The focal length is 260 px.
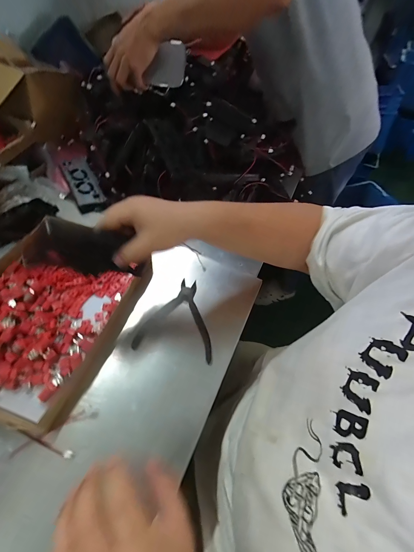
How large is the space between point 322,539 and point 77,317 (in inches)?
15.39

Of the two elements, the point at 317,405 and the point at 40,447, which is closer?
the point at 317,405

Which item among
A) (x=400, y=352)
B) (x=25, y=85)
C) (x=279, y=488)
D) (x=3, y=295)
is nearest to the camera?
(x=400, y=352)

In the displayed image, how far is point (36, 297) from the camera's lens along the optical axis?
413 millimetres

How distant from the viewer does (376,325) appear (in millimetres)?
243

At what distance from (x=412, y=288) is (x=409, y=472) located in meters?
0.143

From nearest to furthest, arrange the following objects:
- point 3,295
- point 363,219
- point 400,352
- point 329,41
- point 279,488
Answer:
point 400,352 → point 279,488 → point 363,219 → point 3,295 → point 329,41

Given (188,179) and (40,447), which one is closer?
(40,447)

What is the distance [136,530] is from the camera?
0.656ft

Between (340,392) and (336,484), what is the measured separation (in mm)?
72

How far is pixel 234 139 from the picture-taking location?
0.569 m

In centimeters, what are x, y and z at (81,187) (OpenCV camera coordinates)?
(-28.2, -19.9, 57.2)

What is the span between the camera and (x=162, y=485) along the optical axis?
248 mm

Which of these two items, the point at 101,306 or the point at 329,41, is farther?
the point at 329,41

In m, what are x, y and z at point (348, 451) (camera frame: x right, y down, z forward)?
(0.115, 0.143, 0.208)

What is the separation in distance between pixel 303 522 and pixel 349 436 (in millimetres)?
81

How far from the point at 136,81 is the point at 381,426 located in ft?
2.422

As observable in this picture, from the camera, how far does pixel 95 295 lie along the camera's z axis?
0.430 meters

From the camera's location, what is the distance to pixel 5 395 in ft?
1.130

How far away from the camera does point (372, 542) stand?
0.166 meters

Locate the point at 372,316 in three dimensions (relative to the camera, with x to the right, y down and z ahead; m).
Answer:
(0.163, 0.040, 0.251)

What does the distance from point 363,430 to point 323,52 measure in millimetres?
677

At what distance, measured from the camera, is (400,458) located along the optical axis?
0.175 meters
